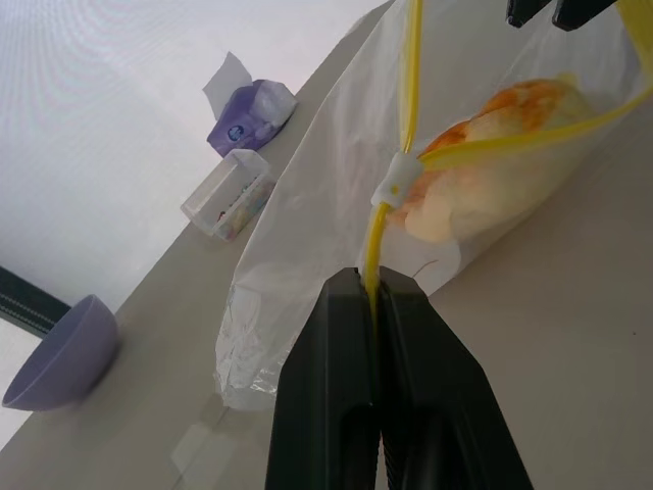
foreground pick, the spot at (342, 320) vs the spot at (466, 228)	the spot at (342, 320)
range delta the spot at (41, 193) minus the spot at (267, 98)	4.8in
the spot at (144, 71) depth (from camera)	30.0in
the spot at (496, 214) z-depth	7.1in
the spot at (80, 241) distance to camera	30.5in
